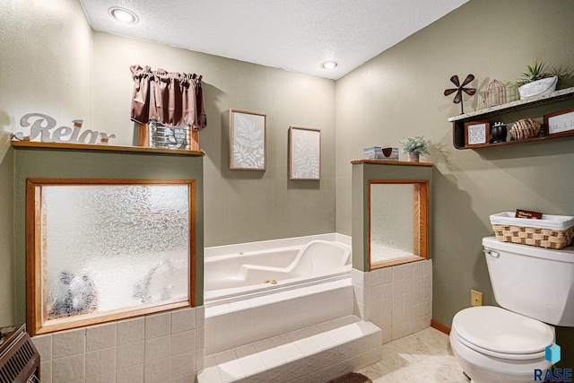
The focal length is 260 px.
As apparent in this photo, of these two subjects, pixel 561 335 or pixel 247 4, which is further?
pixel 247 4

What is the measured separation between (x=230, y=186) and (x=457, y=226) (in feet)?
7.10

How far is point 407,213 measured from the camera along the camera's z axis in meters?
2.34

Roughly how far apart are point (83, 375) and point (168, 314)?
1.45 feet

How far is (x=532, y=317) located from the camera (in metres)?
1.50

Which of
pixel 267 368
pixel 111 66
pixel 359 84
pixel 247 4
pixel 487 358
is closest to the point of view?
pixel 487 358

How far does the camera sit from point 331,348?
170 cm

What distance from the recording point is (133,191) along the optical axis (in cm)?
143

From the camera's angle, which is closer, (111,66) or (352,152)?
(111,66)

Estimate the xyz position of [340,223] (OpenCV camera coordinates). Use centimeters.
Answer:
(69, 42, 338)

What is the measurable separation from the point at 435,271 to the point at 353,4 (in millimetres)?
2327

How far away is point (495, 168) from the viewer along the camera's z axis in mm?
1891

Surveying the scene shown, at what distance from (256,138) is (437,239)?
6.72 feet

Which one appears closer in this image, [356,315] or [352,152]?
[356,315]

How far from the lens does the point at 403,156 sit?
2.63m

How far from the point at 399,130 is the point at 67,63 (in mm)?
2781

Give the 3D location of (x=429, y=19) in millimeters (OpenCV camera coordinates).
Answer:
(1221, -1479, 2242)

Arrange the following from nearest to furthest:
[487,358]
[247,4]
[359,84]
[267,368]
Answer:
[487,358], [267,368], [247,4], [359,84]

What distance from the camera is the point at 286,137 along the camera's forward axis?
10.2ft

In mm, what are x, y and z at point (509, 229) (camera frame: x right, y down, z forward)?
(1373, 232, 1607)

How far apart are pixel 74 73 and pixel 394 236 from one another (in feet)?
9.35

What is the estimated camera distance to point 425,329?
2.28 metres

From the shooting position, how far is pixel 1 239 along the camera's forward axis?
43.8 inches
